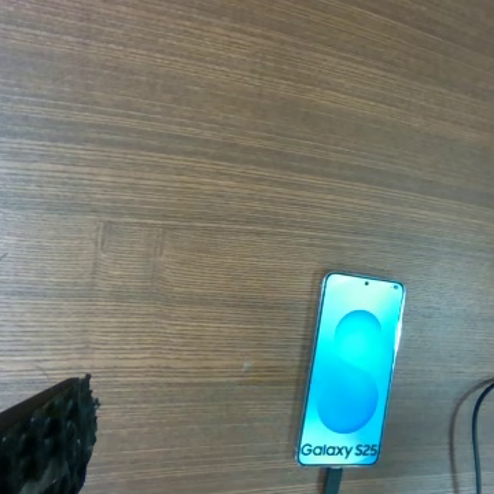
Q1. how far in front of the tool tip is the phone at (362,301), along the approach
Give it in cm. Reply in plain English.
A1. Along where the gripper points, the separation between its tips and the phone at (362,301) is 22.0 cm.

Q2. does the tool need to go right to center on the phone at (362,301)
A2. Yep

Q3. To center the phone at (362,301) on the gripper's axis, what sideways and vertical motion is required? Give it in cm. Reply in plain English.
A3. To center the phone at (362,301) on the tool axis, the gripper moves 4.0 cm right and 11.5 cm down.

